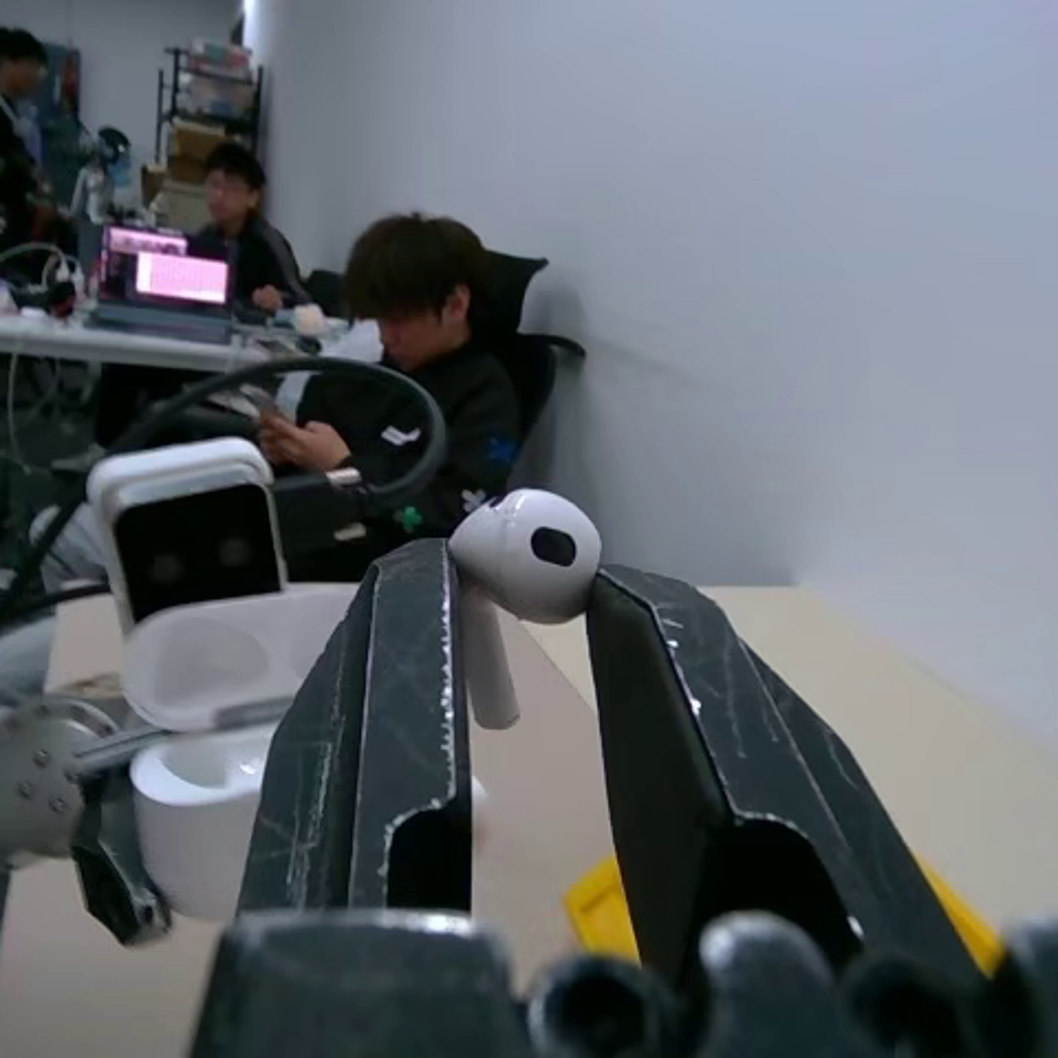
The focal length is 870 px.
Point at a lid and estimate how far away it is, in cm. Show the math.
Location: (210, 666)
Endpoints: (232, 600), (255, 721)
Size in the image = √((255 − 232)² + (721 − 600)²) = 123 px
Physical size ≈ 2.9 cm
Distance = focal length × physical size ÷ size in the image = 870 × 2.9 ÷ 123 = 20.5 cm
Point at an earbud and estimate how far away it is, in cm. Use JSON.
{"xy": [527, 552], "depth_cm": 9.7}
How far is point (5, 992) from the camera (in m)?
0.360
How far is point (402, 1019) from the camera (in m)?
0.043
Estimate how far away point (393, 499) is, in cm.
26.2
